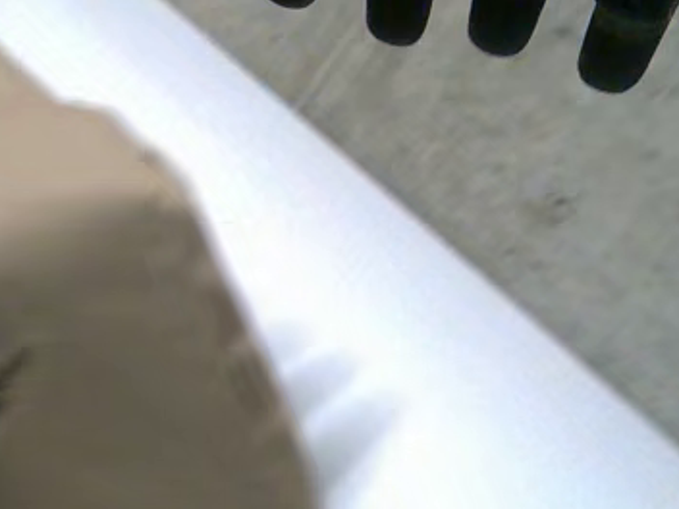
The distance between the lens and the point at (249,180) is 46.6 cm.
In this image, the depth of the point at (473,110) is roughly 58.2 cm.
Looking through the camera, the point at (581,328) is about 56.7 cm away.
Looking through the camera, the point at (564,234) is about 56.5 cm away.
